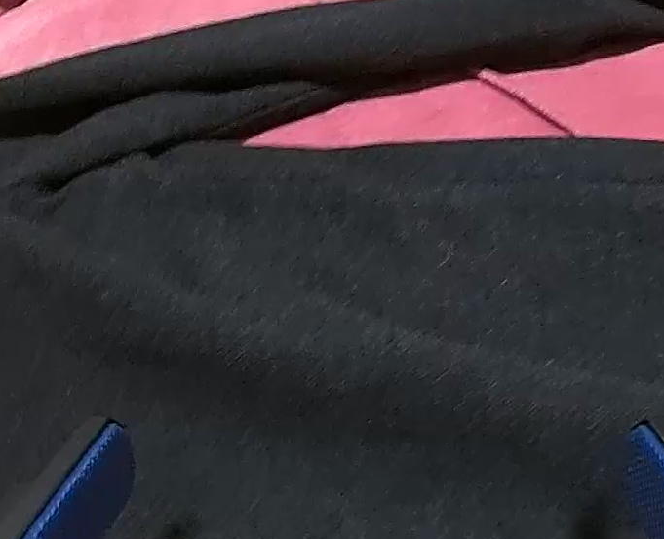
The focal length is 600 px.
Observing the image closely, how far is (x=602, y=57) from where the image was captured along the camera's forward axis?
1.025 feet

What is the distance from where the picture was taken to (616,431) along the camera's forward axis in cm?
14.1

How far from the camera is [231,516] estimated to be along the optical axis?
15.6cm

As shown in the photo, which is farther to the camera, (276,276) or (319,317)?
(276,276)

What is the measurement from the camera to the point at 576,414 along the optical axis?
145mm

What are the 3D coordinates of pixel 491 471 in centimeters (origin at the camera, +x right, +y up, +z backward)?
(4.1, -5.4, -14.8)

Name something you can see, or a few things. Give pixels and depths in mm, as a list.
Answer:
- large black coat (389,301): 203 mm

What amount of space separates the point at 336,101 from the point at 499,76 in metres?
0.090

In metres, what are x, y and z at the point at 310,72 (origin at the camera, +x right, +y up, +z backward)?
(-0.012, 0.104, -0.307)

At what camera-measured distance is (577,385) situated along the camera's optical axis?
150mm

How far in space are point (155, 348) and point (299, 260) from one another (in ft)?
0.211

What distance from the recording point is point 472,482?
14.8 cm

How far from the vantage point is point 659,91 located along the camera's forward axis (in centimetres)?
27.9

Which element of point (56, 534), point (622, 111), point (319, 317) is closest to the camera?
point (56, 534)

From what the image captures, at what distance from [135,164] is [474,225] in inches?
6.66

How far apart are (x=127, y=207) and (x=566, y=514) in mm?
221

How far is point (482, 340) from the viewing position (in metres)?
0.183

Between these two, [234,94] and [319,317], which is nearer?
[319,317]
